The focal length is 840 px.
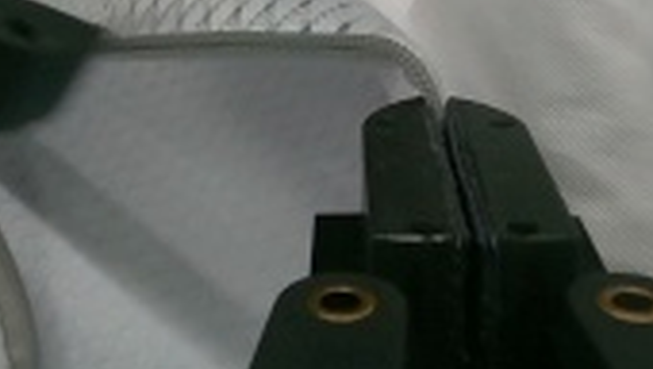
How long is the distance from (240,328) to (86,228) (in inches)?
1.78

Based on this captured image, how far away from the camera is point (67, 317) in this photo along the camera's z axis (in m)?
0.185

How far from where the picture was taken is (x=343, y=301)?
0.238 feet

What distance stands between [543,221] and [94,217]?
13.8cm

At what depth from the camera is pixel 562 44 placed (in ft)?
0.513

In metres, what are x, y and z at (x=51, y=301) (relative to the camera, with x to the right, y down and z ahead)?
(-0.059, 0.025, 0.187)

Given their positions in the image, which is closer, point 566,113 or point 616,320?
point 616,320

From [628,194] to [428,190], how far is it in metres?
0.072

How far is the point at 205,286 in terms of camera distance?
18.5cm

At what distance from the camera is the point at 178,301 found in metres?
0.184

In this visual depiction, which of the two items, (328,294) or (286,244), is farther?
(286,244)

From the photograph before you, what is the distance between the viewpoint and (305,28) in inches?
5.16

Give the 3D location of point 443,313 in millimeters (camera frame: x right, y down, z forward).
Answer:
(11, 12, 79)

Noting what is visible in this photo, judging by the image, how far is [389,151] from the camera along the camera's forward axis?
9.6 centimetres

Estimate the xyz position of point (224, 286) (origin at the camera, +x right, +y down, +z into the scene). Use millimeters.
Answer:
(-22, 22, 184)

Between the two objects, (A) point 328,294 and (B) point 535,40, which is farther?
(B) point 535,40

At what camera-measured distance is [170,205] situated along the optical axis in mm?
191

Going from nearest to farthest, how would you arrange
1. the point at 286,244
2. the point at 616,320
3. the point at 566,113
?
1. the point at 616,320
2. the point at 566,113
3. the point at 286,244

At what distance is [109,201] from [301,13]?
8.4cm

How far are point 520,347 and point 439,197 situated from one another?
17 millimetres

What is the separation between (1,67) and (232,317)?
8.8 centimetres

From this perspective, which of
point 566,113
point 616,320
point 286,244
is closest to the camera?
point 616,320

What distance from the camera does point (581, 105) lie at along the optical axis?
15.2 centimetres
